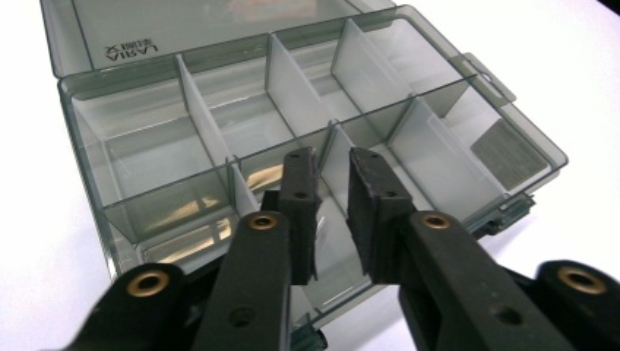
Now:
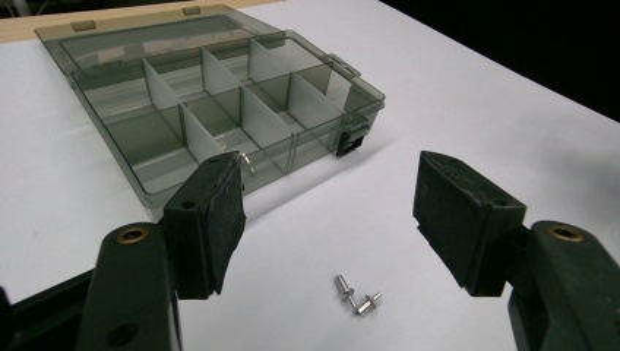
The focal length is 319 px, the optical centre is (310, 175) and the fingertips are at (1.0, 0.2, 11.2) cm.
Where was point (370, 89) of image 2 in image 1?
[540, 140]
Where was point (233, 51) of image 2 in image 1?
[318, 37]
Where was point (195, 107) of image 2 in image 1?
[253, 160]
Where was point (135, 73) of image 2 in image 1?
[164, 75]
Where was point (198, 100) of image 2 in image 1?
[259, 151]
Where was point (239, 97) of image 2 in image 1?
[324, 136]
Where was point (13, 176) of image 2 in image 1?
out of view
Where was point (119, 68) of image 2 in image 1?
[143, 59]
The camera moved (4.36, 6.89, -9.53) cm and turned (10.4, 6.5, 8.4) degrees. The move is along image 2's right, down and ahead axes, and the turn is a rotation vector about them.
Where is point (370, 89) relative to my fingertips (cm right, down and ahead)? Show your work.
Same point in image 1: (540, 140)
Lens distortion: small
With the camera's turn undone = (540, 140) rotated by (-10.4, -6.5, -8.4) degrees = (484, 170)
Shift in x = 484 - 370 = 114 px
Pixels from centre = 484 - 310 = 174 px
Depth = (focal length * move right - pixels from centre * move ahead) / shift = (319 * 4.36 - 174 * (-9.53)) / 114 = (1390.84 - (-1658.22)) / 114 = 3049.06 / 114 = 26.7 cm
Right of the camera = (x - centre x) * depth / focal length = (370 - 310) * 26.7 / 319 = 5.0 cm
Down from the camera = (y - centre y) * depth / focal length = (89 - 175) * 26.7 / 319 = -7.2 cm
Offset = (right, down, depth) - fingertips = (5.0, -7.2, 26.7) - (1.0, 0.2, 11.2) = (4.0, -7.4, 15.5) cm
Would the fingertips close on that exact spot? no
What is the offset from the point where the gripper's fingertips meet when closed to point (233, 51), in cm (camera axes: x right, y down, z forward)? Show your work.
Same point in image 1: (318, 37)
Lens distortion: small
With the camera's turn undone = (318, 37) rotated by (-10.4, -6.5, -8.4) degrees = (267, 103)
Shift in y = 103 - 51 = 52 px
Pixels from centre = 103 - 175 = -72 px
Depth = (focal length * move down - pixels from centre * move ahead) / shift = (319 * 6.89 - (-72) * (-9.53)) / 52 = (2197.91 - 686.16) / 52 = 1511.75 / 52 = 29.1 cm
Right of the camera = (x - centre x) * depth / focal length = (233 - 310) * 29.1 / 319 = -7.0 cm
Down from the camera = (y - centre y) * depth / focal length = (51 - 175) * 29.1 / 319 = -11.3 cm
Offset = (right, down, depth) - fingertips = (-7.0, -11.3, 29.1) - (1.0, 0.2, 11.2) = (-8.0, -11.5, 17.9) cm
Would the fingertips close on that exact spot? no
